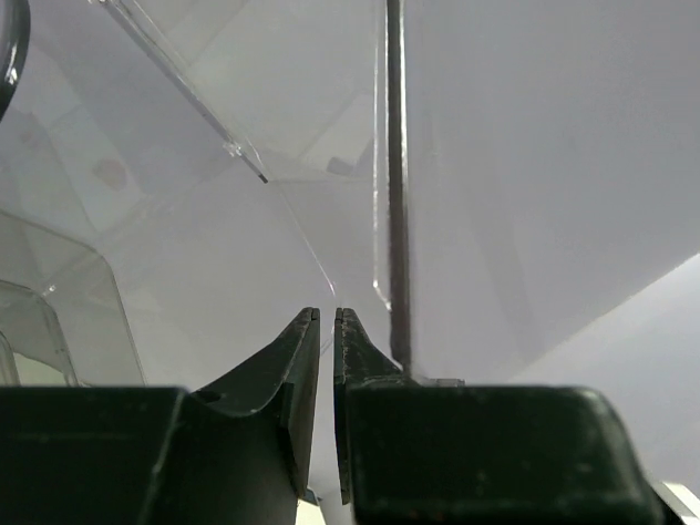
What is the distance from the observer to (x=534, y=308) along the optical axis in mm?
793

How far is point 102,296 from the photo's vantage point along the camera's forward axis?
363 mm

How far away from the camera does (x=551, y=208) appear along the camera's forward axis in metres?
0.64

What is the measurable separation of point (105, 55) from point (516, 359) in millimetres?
861

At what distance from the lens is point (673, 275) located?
0.90 m

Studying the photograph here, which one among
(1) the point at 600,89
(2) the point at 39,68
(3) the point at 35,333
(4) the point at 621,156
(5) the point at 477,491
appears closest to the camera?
(5) the point at 477,491

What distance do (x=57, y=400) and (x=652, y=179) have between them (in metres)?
0.83

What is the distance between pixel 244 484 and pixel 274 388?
29mm

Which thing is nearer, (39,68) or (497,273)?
(39,68)

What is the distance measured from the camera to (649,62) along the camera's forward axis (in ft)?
1.77

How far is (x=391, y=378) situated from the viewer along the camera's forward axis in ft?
0.28

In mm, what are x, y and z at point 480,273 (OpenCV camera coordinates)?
(200, 16, 672)

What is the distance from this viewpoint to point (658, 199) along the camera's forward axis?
72.1 centimetres

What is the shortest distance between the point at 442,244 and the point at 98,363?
43.3cm

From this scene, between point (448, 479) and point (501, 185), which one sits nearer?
point (448, 479)

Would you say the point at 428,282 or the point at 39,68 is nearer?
the point at 39,68

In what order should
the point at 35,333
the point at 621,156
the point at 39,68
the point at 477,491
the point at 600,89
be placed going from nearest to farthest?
the point at 477,491 < the point at 39,68 < the point at 35,333 < the point at 600,89 < the point at 621,156

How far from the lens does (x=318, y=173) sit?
44.7cm

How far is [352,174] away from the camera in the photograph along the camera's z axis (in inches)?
18.18

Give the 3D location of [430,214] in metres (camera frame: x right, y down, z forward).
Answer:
(0.103, -0.062, 0.564)

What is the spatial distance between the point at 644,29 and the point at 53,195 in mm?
627

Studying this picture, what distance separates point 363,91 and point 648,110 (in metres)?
0.42

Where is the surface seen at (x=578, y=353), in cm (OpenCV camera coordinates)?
(46.8, 18.7, 88.9)
